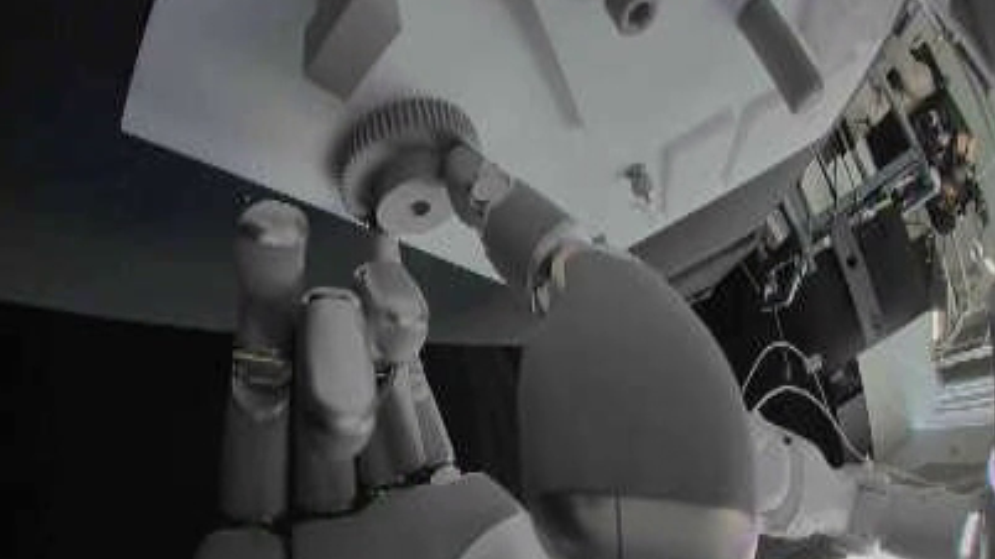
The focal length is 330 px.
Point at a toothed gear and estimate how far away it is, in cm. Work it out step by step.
Position in the image: (397, 127)
Endpoints: (340, 185), (455, 107)
Size in the image = sqrt((455 - 340)^2 + (185 - 107)^2) = 139 px
True size: about 4.8 cm
Depth = focal length * true size / size in the image = 330 * 4.8 / 139 = 11.4 cm
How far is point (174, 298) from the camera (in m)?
0.17
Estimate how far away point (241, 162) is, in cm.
10.8
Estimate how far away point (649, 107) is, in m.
0.13
